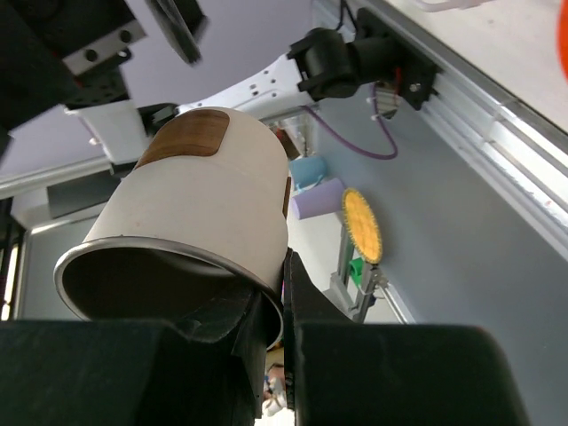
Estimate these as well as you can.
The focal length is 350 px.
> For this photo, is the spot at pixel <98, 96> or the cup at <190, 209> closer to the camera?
That would be the cup at <190, 209>.
